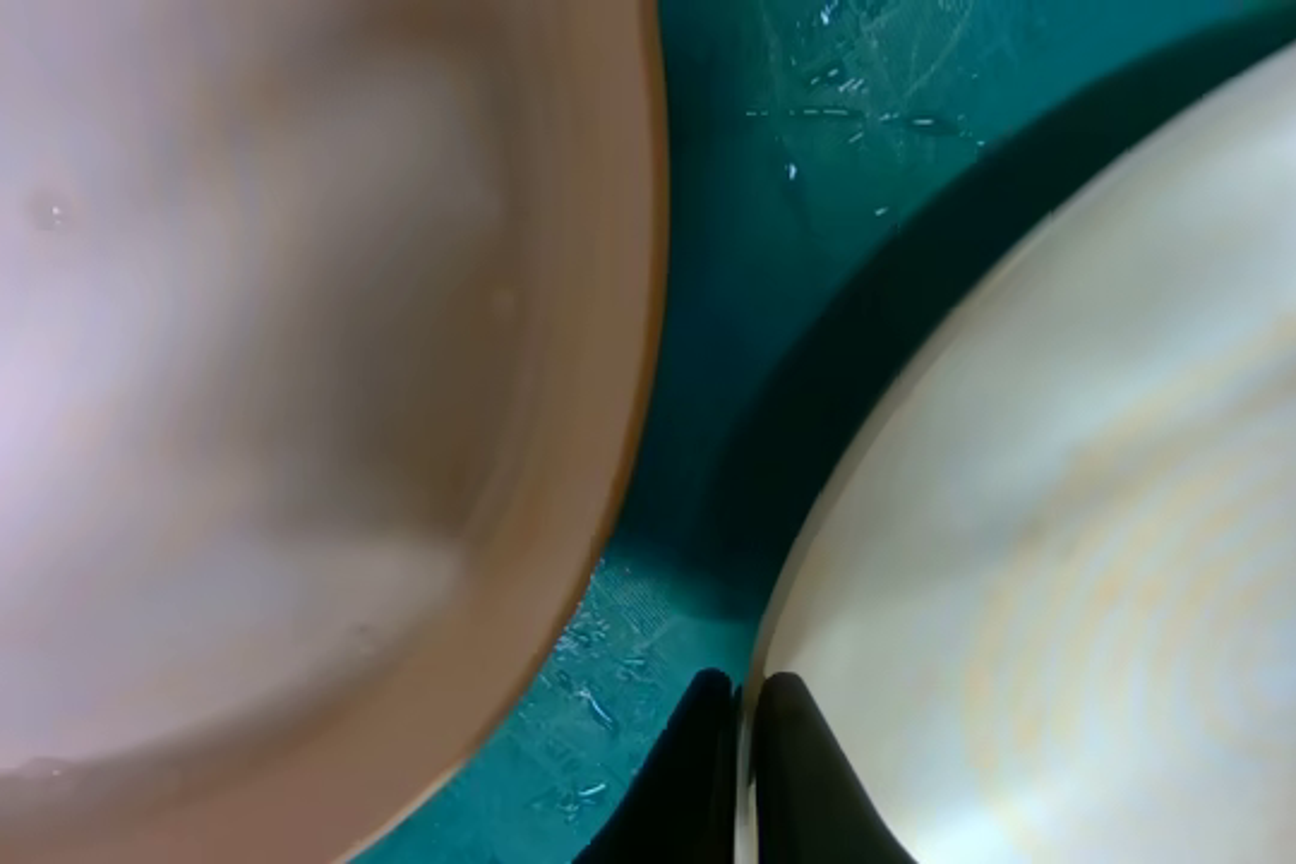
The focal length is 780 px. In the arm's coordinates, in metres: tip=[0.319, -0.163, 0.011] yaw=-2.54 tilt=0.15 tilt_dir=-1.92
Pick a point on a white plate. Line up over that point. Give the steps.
White plate: at (1141, 615)
Going straight down, the gripper lands at: (728, 634)
Gap right in the picture ≈ 0.060 m
Gap up in the picture ≈ 0.003 m
Picture right, in the arm's axes = (cos(yaw), sin(yaw)) = (cos(-2.54), sin(-2.54)) = (-0.824, -0.566)
Picture up, in the arm's axes = (-sin(yaw), cos(yaw)) = (0.566, -0.824)
Move = gap right × picture right + gap up × picture up = 0.060 × (-0.824, -0.566) + 0.003 × (0.566, -0.824) = (-0.048, -0.036) m
New position = tip + move = (0.319, -0.163) + (-0.048, -0.036) = (0.271, -0.199) m
Length of the move = √((-0.048)² + (-0.036)²) = 0.060 m
Lined up to begin with (within 0.02 m)? 0.060 ≥ 0.02, so no
